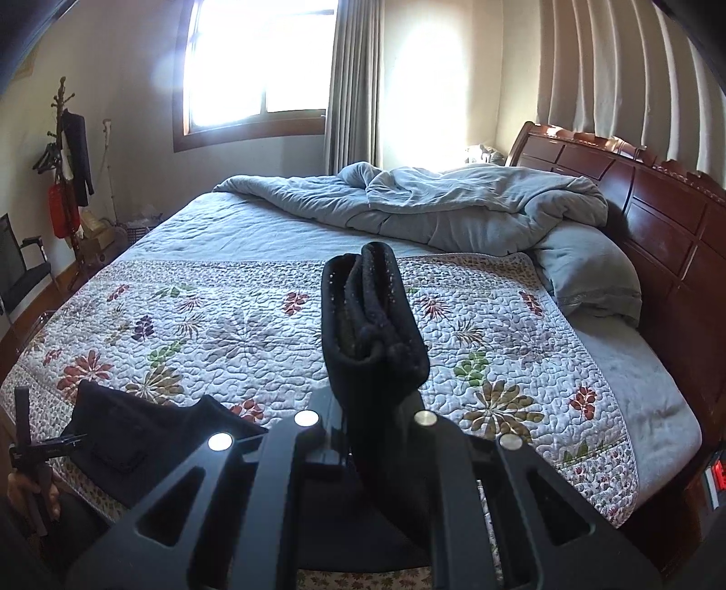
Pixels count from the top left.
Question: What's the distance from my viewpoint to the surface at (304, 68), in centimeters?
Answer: 160.1

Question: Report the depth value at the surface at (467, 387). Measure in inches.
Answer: 17.0

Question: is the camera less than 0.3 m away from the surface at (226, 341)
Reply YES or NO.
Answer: NO.

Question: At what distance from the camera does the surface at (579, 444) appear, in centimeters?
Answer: 31.2

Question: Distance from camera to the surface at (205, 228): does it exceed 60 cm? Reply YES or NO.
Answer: YES.

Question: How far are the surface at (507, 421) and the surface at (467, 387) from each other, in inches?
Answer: 3.7

